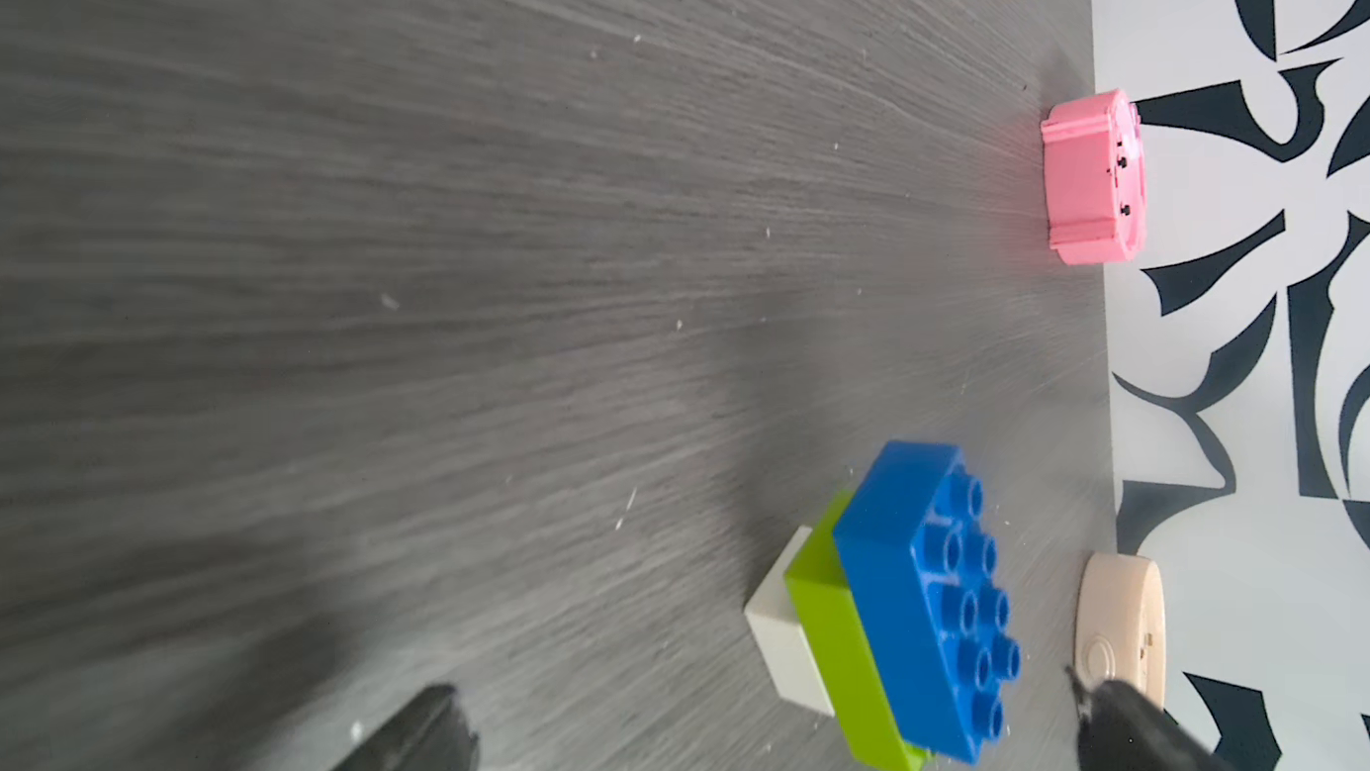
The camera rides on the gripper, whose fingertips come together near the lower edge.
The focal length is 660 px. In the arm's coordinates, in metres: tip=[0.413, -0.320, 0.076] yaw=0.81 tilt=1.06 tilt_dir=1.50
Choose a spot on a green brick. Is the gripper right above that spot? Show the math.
Green brick: pixel (815, 578)
Where the gripper would land: (538, 652)
Error right in the picture ≈ 0.054 m
Error up in the picture ≈ 0.007 m
Picture right, in the arm's axes = (cos(yaw), sin(yaw)) = (cos(0.81), sin(0.81)) = (0.689, 0.724)
Picture up, in the arm's axes = (-sin(yaw), cos(yaw)) = (-0.724, 0.689)
Move = error right * picture right + error up * picture up = 0.054 * (0.689, 0.724) + 0.007 * (-0.724, 0.689) = (0.032, 0.044) m
Goal = tip + move = (0.413, -0.320) + (0.032, 0.044) = (0.445, -0.276) m
Length of the move = sqrt(0.032^2 + 0.044^2) = 0.054 m
Lined up (within 0.02 m)? 0.054 >= 0.02, so no
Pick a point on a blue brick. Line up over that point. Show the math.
Blue brick: pixel (914, 540)
Where the gripper would land: (538, 652)
Error right in the picture ≈ 0.048 m
Error up in the picture ≈ 0.018 m
Picture right, in the arm's axes = (cos(yaw), sin(yaw)) = (cos(0.81), sin(0.81)) = (0.689, 0.724)
Picture up, in the arm's axes = (-sin(yaw), cos(yaw)) = (-0.724, 0.689)
Move = error right * picture right + error up * picture up = 0.048 * (0.689, 0.724) + 0.018 * (-0.724, 0.689) = (0.020, 0.047) m
Goal = tip + move = (0.413, -0.320) + (0.020, 0.047) = (0.433, -0.273) m
Length of the move = sqrt(0.020^2 + 0.047^2) = 0.051 m
Already lined up (within 0.02 m)? 0.051 >= 0.02, so no
